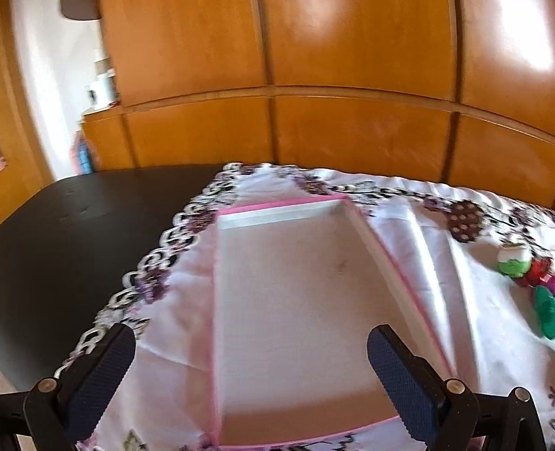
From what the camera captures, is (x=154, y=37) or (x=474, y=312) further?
(x=154, y=37)

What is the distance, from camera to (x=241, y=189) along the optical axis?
485mm

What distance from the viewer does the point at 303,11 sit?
1.325 ft

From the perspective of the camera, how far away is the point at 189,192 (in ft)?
1.667

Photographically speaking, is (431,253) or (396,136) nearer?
(431,253)

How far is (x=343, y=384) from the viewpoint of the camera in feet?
0.663

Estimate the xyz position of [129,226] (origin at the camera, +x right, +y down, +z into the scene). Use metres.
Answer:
(-0.250, 0.000, 0.427)

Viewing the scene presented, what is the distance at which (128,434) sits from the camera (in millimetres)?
161

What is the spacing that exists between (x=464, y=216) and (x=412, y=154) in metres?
0.231

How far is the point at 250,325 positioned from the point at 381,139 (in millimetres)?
452

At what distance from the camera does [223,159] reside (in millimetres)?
629

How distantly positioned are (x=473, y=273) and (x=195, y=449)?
1.223ft

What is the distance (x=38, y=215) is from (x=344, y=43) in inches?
31.33

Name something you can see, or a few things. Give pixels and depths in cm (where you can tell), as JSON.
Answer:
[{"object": "container", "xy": [514, 260]}, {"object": "shallow pink-rimmed tray", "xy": [403, 271]}, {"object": "black table", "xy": [40, 253], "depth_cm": 38.7}]

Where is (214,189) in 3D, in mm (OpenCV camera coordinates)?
(-113, -65, 493)

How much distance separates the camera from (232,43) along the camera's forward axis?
466mm

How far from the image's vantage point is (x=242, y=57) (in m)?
0.482

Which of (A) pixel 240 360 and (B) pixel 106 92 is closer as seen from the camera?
(A) pixel 240 360
